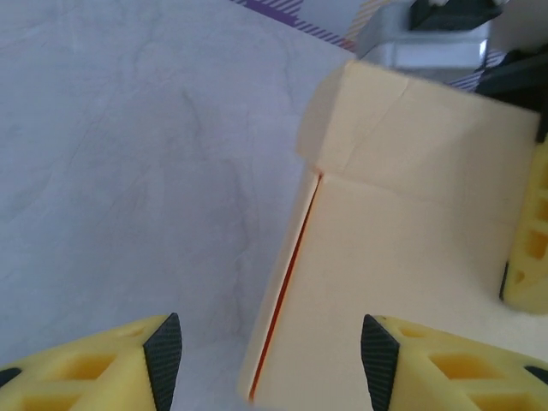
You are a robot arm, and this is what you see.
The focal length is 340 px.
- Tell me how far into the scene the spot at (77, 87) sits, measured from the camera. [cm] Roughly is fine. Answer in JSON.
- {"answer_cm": 29}
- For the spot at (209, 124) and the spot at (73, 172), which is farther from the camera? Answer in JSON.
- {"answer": "spot at (209, 124)"}
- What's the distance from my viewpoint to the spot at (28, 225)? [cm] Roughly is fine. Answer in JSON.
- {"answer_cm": 21}
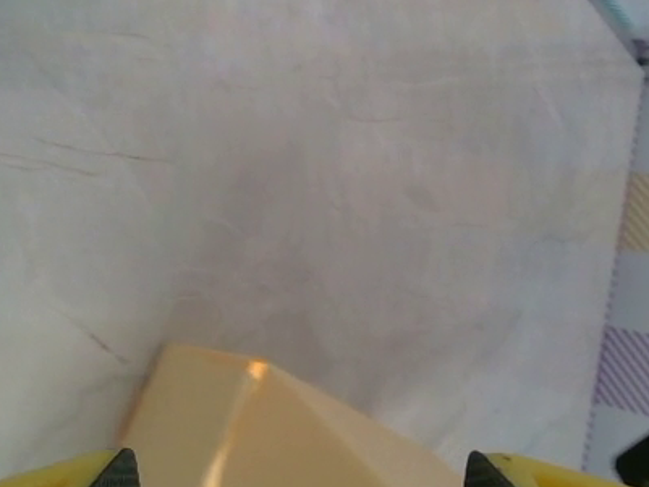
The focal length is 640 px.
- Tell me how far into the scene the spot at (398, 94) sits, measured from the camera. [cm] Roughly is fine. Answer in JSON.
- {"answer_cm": 31}
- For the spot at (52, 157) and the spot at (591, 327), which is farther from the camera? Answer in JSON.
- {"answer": "spot at (591, 327)"}
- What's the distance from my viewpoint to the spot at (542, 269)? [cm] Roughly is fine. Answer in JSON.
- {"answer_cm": 49}
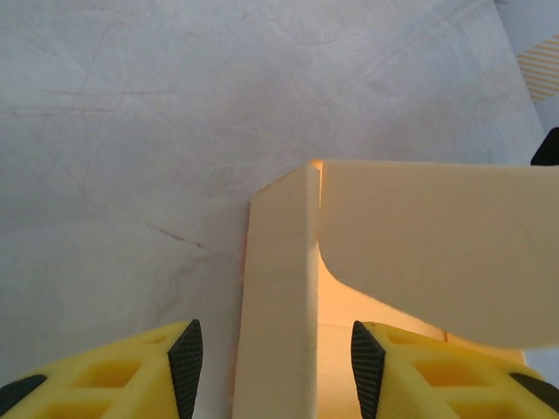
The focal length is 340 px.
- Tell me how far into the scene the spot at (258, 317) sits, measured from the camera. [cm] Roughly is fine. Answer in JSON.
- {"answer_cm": 12}
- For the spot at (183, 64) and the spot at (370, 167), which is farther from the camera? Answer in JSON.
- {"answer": "spot at (183, 64)"}
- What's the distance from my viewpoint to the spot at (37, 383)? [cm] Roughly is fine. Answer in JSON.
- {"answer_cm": 6}
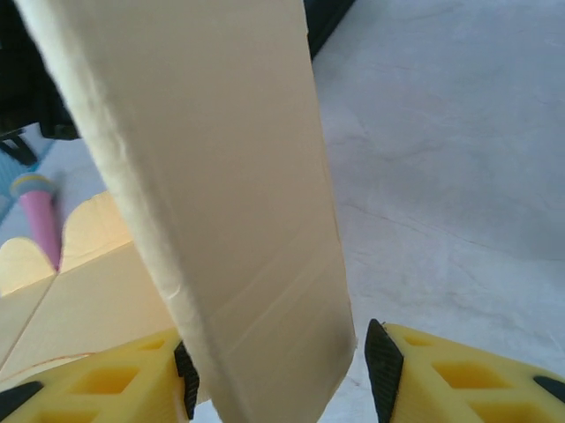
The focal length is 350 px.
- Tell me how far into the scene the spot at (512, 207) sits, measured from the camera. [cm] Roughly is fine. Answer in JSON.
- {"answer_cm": 22}
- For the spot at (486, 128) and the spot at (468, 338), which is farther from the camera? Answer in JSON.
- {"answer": "spot at (486, 128)"}
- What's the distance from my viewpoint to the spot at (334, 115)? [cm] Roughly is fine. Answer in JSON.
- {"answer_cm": 31}
